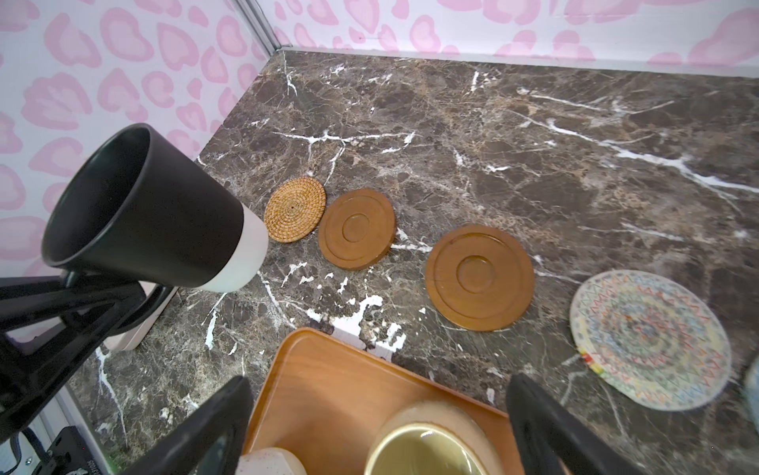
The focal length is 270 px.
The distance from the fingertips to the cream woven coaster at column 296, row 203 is 35.2 cm.
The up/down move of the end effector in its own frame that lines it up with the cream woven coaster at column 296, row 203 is 5.5 cm down.
